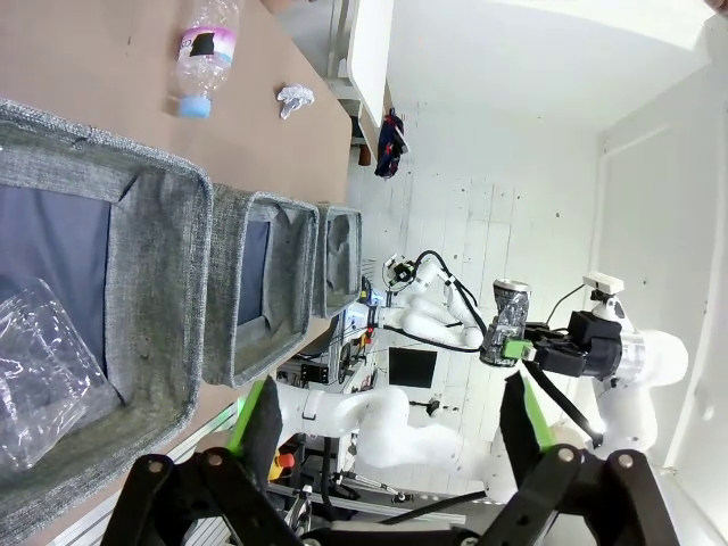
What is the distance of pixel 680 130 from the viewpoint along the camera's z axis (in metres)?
2.038

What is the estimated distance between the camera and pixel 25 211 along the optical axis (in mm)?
210

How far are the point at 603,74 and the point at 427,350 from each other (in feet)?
7.962

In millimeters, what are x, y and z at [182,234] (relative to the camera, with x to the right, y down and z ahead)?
(-158, -38, 326)

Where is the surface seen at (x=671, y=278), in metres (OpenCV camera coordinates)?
(2.024, -0.008, 2.225)

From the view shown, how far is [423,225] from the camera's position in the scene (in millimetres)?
3836

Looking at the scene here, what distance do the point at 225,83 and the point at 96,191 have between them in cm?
25.2

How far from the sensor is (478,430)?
375.5cm

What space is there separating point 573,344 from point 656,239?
2.660m

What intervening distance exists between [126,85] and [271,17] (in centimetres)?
33.3

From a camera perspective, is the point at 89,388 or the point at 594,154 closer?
the point at 89,388

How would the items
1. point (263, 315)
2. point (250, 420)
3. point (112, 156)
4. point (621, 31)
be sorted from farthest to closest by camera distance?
point (621, 31)
point (263, 315)
point (112, 156)
point (250, 420)

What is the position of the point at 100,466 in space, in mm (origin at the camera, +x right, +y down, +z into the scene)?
(-184, 129, 220)

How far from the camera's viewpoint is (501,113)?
3.645m

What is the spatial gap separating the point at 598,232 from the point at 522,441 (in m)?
4.032

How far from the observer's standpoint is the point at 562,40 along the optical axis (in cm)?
202.9

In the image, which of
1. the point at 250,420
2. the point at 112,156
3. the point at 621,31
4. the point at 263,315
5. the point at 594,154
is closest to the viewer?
the point at 250,420

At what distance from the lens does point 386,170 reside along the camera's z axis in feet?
8.892

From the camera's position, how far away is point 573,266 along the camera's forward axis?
3636 millimetres

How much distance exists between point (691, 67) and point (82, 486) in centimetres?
301.0

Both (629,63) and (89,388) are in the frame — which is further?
(629,63)

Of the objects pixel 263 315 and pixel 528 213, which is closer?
pixel 263 315

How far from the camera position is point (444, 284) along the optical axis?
7.550 feet
